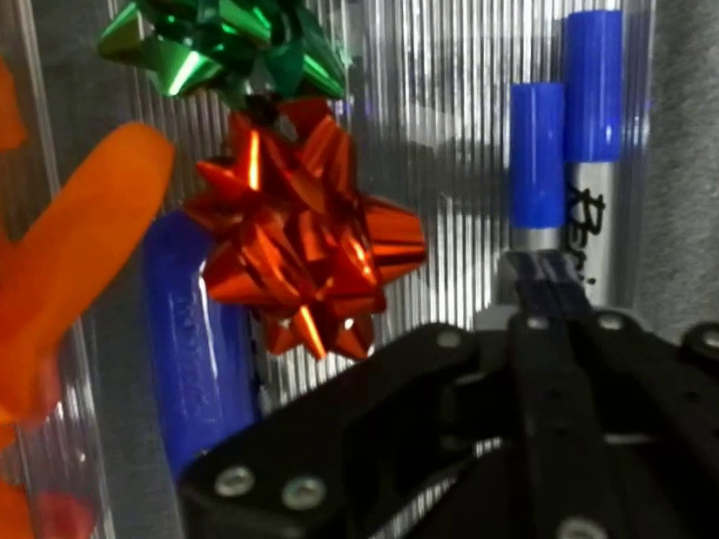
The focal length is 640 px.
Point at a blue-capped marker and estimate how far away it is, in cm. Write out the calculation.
Pixel: (538, 215)
Edges: (509, 166), (563, 165)
Apparent size = √((563 − 509)² + (166 − 165)²) = 54 px
Physical size ≈ 1.6 cm
Depth = focal length × physical size / apparent size = 640 × 1.6 / 54 = 19.0 cm
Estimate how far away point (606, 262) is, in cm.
20.1
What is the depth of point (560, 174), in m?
0.197
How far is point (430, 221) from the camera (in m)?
0.216
